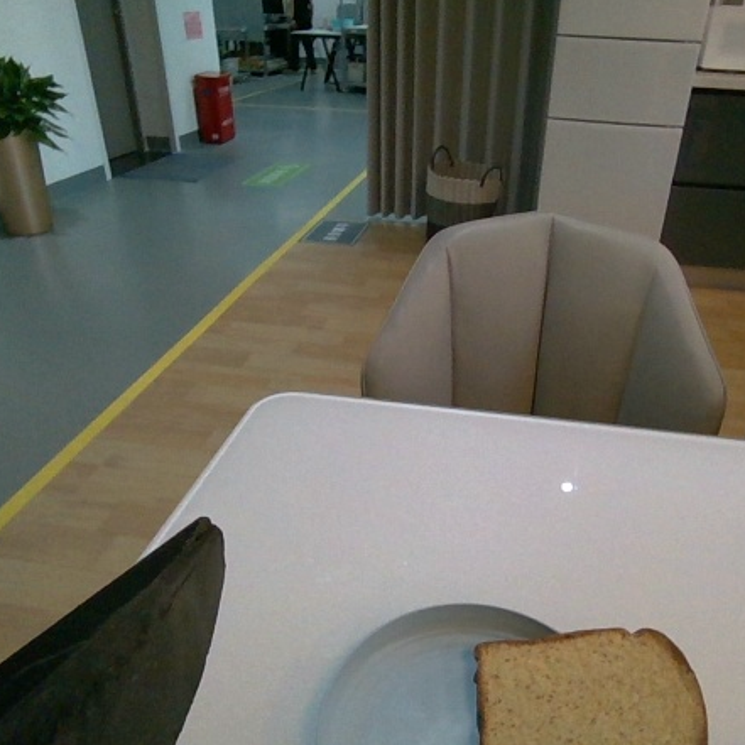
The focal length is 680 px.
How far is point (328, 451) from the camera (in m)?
0.736
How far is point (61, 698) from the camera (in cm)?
6.5
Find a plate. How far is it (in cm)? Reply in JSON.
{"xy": [396, 732], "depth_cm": 44.1}
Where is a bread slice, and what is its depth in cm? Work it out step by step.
Pixel: (588, 715)
Opposite edges: (478, 720), (704, 710)
Size in pixels = sqrt((704 - 478)**2 + (720 - 710)**2) = 226 px
Real size ~ 13.9 cm
Depth = focal length * real size / size in pixels = 680 * 13.9 / 226 = 41.8 cm
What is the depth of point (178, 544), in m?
0.089
